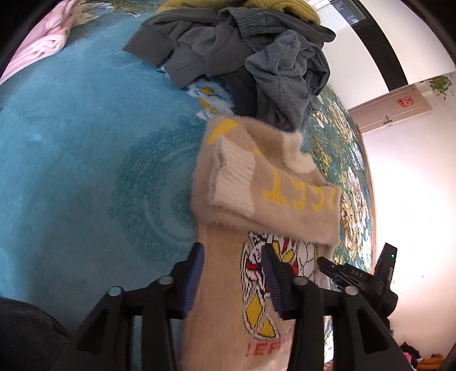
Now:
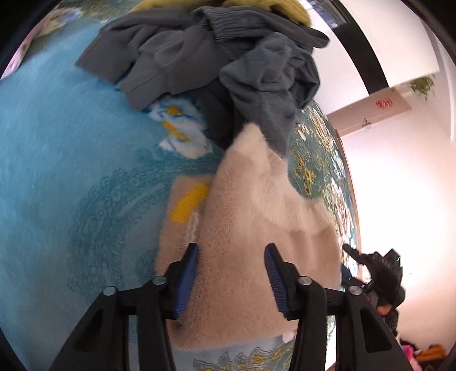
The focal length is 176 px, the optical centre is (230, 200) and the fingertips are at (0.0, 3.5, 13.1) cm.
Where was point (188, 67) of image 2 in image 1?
[221, 56]
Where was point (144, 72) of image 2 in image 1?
[185, 58]
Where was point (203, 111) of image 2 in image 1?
[231, 93]
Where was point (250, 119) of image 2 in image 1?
[270, 95]
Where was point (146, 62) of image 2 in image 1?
[186, 51]
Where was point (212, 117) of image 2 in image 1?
[238, 98]
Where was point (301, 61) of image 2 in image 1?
[312, 53]
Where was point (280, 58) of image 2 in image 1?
[292, 50]
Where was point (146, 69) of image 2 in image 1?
[186, 56]
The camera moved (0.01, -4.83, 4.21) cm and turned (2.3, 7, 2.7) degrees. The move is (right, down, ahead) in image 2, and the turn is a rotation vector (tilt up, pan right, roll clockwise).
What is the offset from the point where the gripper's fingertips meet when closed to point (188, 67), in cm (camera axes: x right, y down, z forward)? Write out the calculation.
Match in image 1: (221, 56)
Lens distortion: too large to triangulate
Depth ≈ 15.0 cm
Right of the camera ≈ -4.6 cm
Down from the camera ≈ -14.7 cm
Offset = (right, down, depth) - fingertips = (-4.6, -14.7, 15.0) - (0.0, 3.5, 13.1) = (-4.6, -18.2, 1.9) cm
If I closed now, would that point be between the fingertips? no
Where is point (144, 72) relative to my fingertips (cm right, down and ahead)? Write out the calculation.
Match in image 1: (185, 58)
Lens distortion: too large to triangulate
Depth ≈ 14.0 cm
Right of the camera ≈ -9.5 cm
Down from the camera ≈ -14.2 cm
Offset = (right, down, depth) - fingertips = (-9.5, -14.2, 14.0) - (0.0, 3.5, 13.1) = (-9.5, -17.7, 0.9) cm
If I closed now, would that point be between the fingertips? no
